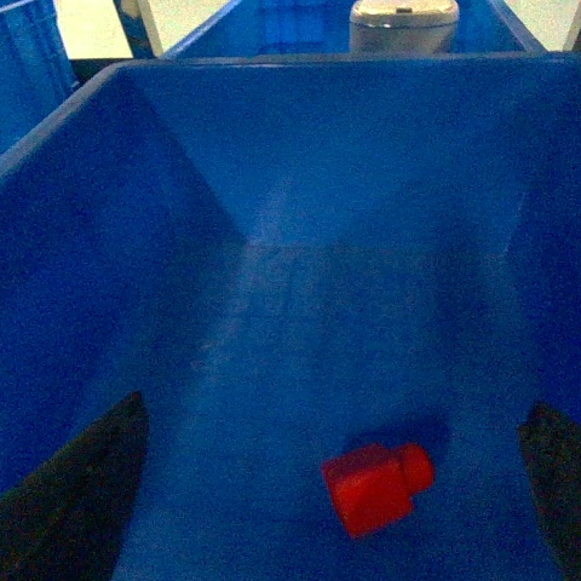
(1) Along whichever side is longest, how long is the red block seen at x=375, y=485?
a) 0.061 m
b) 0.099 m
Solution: a
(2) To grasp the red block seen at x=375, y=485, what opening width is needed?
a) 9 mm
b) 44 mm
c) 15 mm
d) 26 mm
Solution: b
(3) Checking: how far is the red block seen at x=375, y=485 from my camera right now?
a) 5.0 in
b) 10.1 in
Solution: b
